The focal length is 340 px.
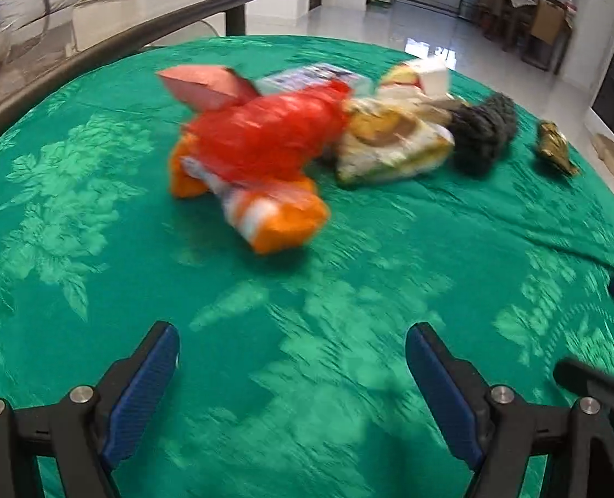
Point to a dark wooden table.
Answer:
[22, 33]

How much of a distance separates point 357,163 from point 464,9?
5634 mm

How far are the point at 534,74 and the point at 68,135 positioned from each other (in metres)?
3.64

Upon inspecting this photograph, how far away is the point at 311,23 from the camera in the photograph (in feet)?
7.25

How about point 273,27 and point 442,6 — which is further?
point 442,6

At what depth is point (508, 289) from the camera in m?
0.16

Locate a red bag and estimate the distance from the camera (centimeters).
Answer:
[264,132], 13.3 centimeters

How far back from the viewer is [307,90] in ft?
0.55

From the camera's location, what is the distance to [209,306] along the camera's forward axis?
14.4 cm

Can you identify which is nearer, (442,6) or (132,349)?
(132,349)

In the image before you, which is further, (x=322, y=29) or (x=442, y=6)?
(x=442, y=6)

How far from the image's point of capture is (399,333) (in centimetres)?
14.5

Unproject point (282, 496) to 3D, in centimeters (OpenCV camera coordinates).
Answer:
(-0.7, 8.9, 9.6)

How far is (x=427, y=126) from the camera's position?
0.673 ft

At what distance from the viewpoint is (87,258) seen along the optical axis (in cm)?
15.2

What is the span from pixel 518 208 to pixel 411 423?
0.563 ft

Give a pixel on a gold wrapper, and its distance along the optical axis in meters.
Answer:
[553,146], 0.244 meters

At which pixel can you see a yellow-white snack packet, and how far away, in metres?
[393, 148], 0.199 metres

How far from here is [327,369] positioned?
0.431 feet

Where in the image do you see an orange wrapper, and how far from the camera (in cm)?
(280,217), 14.4 cm

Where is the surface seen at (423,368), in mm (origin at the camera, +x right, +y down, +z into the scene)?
(38, 39, 100)

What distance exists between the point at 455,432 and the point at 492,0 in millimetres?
4914

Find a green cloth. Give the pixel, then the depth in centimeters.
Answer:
(352, 401), 12.3 centimeters
